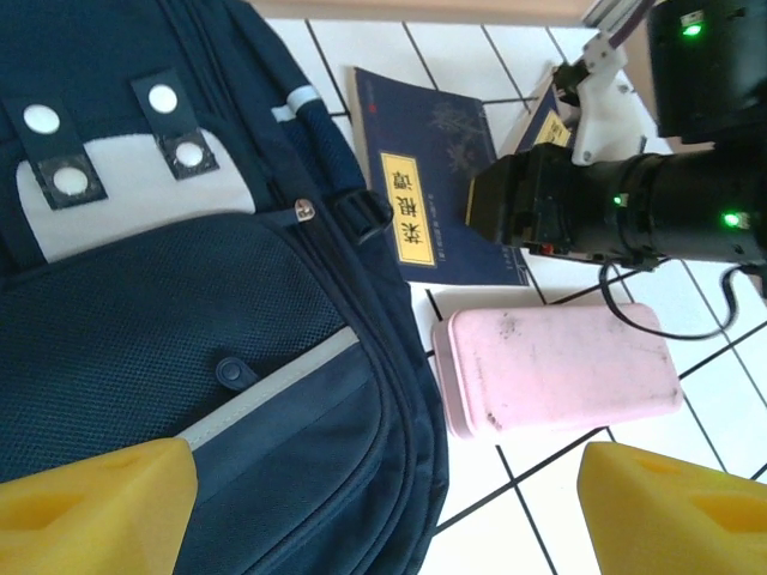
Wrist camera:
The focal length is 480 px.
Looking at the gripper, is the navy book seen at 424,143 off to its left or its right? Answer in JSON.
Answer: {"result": "right"}
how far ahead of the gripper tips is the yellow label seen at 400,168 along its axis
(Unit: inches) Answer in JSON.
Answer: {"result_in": 11.7}
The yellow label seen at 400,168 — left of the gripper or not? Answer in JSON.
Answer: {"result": false}
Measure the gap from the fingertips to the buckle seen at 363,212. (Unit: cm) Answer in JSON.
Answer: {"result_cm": 21.4}
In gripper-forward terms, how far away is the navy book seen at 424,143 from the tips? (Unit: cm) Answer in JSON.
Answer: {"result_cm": 33.0}
